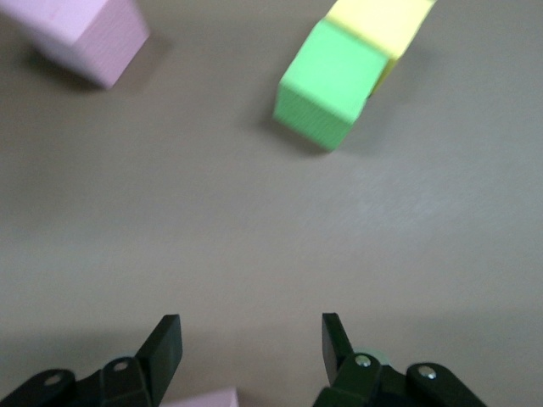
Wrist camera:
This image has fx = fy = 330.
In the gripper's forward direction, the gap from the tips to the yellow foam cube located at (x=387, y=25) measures 0.102 m.
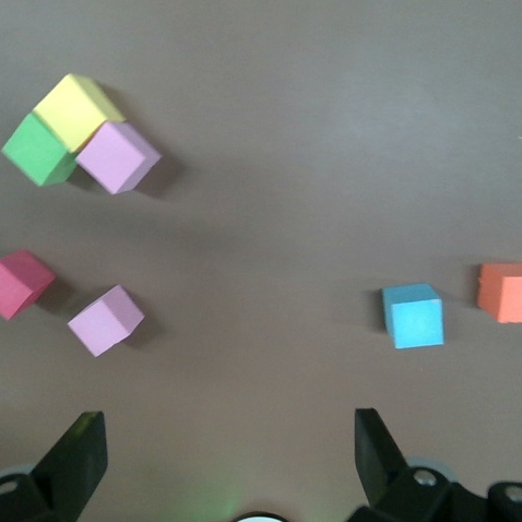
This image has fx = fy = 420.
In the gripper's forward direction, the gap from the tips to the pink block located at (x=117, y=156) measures 0.344 m.
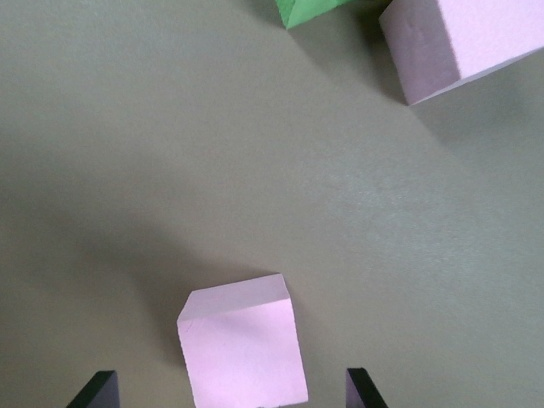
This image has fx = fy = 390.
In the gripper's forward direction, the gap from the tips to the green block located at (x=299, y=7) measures 0.071 m.
